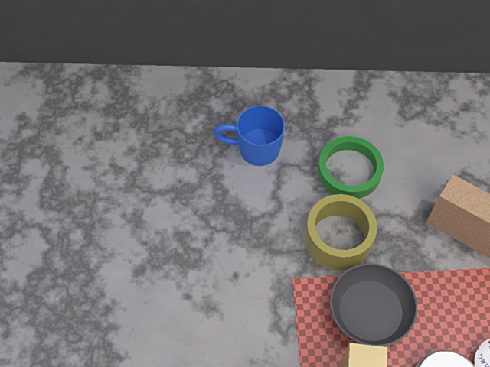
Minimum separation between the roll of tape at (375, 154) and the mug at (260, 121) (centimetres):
6.0
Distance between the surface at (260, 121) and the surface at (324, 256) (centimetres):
24.3
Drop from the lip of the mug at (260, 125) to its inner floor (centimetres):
5.9
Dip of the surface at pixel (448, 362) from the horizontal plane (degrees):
0
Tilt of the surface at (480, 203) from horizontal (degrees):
0
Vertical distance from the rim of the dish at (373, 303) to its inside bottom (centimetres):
2.7
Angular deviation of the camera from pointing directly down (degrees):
28
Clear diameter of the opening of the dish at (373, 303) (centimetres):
11.2
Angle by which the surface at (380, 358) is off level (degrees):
0
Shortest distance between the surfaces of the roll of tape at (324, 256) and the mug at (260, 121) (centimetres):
10.7
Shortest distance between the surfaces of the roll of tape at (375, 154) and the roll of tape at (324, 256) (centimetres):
1.9
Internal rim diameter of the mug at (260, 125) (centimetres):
6.8
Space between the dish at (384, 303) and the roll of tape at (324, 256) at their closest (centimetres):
1.0
